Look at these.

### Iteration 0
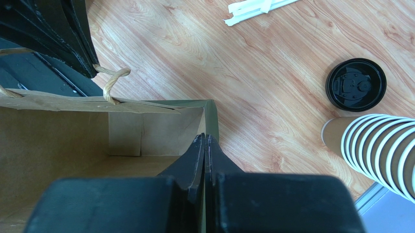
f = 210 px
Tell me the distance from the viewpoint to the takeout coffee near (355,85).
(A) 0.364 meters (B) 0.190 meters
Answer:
A
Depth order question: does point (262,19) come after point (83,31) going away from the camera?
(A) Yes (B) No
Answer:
A
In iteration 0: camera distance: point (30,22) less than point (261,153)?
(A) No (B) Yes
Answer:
B
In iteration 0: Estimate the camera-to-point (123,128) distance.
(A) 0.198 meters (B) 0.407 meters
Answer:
B

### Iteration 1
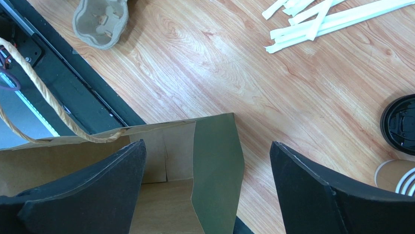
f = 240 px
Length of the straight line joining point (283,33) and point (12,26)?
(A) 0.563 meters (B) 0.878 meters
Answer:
A

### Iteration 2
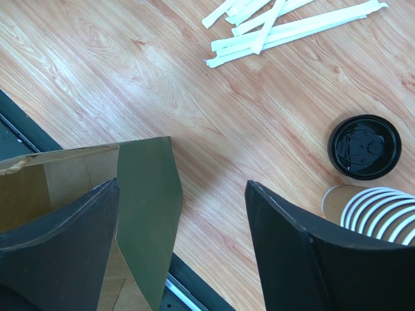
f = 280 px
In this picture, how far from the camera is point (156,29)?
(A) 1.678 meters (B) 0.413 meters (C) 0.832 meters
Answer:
B
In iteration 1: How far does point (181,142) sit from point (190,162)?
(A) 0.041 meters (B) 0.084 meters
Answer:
A
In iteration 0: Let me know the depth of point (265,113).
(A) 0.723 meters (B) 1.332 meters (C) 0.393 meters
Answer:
C

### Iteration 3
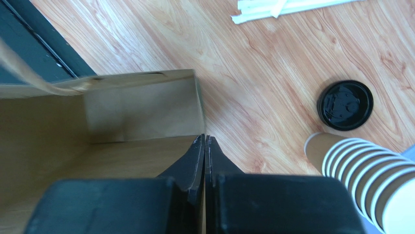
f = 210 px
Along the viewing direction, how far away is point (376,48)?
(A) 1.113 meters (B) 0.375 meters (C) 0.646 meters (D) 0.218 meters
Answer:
B
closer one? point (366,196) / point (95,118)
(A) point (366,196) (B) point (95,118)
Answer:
A

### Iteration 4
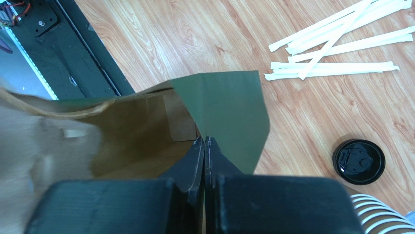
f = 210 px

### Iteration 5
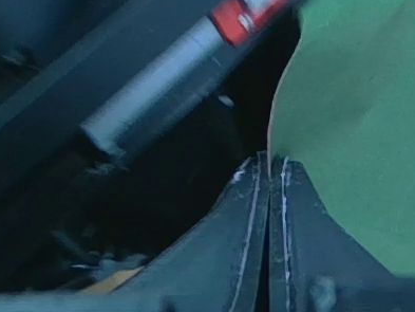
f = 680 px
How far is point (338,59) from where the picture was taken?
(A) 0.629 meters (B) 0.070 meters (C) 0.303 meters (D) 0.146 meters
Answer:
D
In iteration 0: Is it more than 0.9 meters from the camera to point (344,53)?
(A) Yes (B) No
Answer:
B
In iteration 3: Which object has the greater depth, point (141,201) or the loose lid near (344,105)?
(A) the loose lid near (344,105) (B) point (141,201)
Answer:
A
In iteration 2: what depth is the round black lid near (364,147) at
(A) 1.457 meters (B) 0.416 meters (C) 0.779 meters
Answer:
B
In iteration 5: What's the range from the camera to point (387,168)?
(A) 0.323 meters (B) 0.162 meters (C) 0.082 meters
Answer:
B
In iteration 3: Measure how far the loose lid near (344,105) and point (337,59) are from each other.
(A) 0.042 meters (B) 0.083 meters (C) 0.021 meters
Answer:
B
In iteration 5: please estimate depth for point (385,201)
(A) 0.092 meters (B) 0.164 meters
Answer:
B
